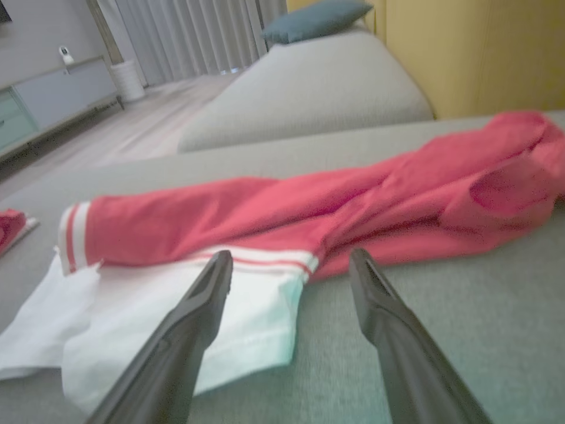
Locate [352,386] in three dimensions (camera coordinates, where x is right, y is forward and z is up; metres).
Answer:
(0.034, 0.133, -0.084)

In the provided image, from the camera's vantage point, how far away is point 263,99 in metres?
0.677

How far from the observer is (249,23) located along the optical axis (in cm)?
332.4

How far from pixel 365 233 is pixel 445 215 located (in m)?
0.050

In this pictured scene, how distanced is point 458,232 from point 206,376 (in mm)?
169

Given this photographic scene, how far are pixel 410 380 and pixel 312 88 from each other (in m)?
0.681

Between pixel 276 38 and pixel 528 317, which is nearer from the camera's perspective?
pixel 528 317

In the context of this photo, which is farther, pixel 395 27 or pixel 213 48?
pixel 213 48

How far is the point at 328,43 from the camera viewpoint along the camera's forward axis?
4.014ft

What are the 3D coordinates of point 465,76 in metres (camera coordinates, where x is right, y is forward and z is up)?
(0.297, 0.477, 0.219)

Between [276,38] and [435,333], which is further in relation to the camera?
[276,38]

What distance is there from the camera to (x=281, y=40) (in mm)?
1577

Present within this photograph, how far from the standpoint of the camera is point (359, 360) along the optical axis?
14.1 cm

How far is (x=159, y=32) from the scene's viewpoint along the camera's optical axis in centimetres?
353.0

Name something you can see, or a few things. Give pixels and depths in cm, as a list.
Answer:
- low cabinet (27, 100): 203.9 cm

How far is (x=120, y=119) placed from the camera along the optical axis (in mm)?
2622

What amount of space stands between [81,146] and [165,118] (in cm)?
62.2

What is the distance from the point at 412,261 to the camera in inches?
6.97
